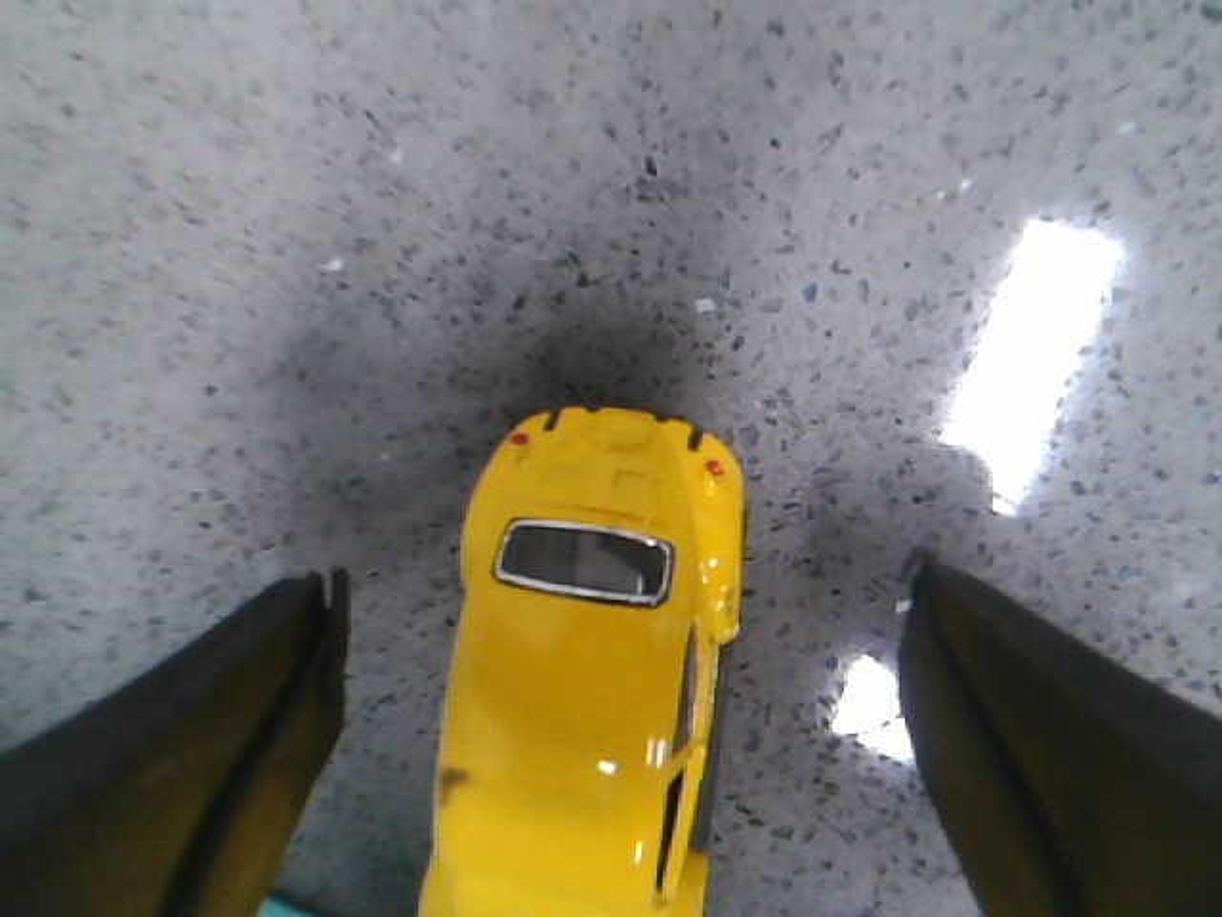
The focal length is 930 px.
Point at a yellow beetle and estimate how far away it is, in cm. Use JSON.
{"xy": [604, 516], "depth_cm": 13.5}
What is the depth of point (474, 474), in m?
0.174
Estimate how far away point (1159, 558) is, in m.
0.152
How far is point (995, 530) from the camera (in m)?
0.157
